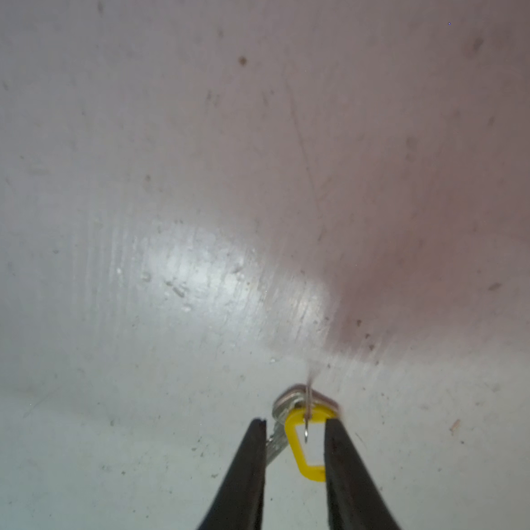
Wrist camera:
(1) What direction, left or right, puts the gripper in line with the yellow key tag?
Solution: Right.
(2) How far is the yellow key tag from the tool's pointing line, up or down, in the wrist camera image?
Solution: Down by 56 millimetres.
